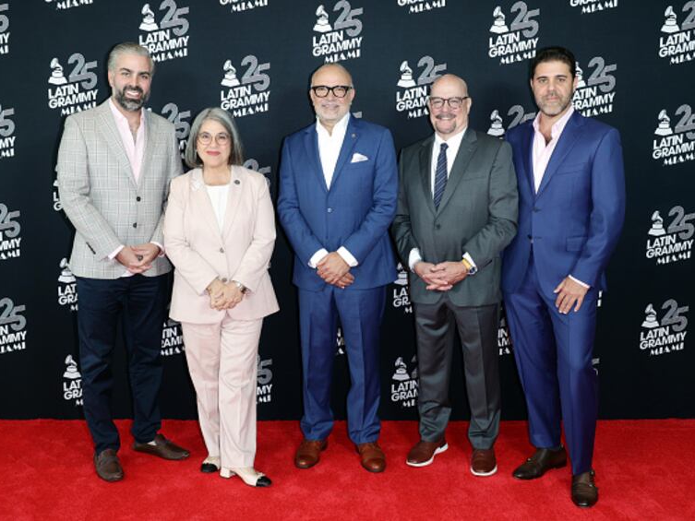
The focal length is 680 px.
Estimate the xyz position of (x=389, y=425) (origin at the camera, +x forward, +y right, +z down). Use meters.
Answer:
(4.17, 0.25, 1.01)

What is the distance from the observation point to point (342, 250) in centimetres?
334

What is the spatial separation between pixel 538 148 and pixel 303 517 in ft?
6.76

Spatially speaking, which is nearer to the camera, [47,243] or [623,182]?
[623,182]

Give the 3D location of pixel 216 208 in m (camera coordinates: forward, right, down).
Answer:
(3.26, -0.63, -0.25)

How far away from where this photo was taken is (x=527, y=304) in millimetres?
3354

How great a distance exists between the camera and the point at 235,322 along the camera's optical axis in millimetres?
3310

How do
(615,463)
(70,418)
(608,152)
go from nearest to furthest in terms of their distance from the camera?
(608,152)
(615,463)
(70,418)

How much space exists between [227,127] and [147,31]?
3.80 ft

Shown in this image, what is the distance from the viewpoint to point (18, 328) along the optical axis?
4.21 m

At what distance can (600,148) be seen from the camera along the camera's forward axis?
10.1 ft

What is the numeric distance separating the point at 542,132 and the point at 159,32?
7.31 ft

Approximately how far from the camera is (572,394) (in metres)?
3.21

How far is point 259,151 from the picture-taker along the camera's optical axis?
13.2 ft

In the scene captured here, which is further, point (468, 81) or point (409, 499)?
point (468, 81)

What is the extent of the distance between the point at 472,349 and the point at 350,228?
87 centimetres

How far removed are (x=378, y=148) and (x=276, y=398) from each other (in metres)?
1.79

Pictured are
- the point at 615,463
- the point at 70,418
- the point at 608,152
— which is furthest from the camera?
the point at 70,418

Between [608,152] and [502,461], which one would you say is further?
[502,461]

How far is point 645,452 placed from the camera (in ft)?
12.3

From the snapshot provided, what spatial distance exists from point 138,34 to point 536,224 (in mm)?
2490

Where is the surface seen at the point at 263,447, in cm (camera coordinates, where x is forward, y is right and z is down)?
(386, -48, 107)

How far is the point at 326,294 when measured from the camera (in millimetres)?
3482
